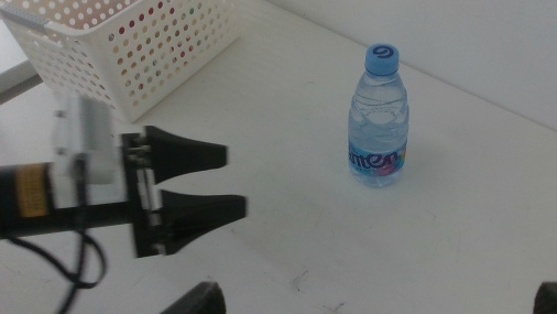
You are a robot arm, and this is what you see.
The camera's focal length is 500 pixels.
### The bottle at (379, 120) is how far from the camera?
That's 49.0 centimeters.

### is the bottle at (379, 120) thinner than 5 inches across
yes

